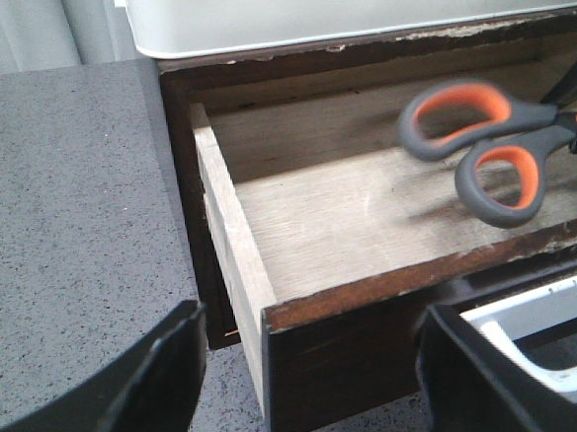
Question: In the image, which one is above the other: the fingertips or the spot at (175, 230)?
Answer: the spot at (175, 230)

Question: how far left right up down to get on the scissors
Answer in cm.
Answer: right: 12.2; up: 1.6

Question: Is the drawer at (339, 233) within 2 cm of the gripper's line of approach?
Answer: no

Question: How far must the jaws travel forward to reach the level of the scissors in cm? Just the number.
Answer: 15.6

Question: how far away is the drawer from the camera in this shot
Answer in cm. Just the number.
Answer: 26.8

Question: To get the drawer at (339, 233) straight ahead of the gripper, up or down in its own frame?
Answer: down

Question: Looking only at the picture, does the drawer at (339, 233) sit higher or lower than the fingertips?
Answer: higher

